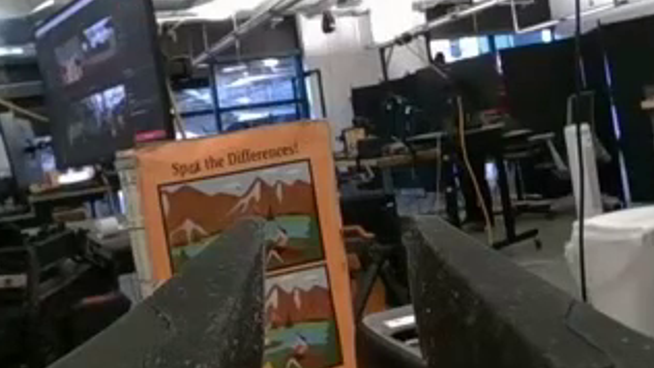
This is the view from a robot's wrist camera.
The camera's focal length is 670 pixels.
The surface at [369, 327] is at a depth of 18.3 inches.
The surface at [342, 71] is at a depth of 227.2 inches.
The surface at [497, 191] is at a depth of 193.1 inches.
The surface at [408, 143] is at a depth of 199.4 inches.
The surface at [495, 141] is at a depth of 187.5 inches.
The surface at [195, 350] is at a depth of 2.6 inches.
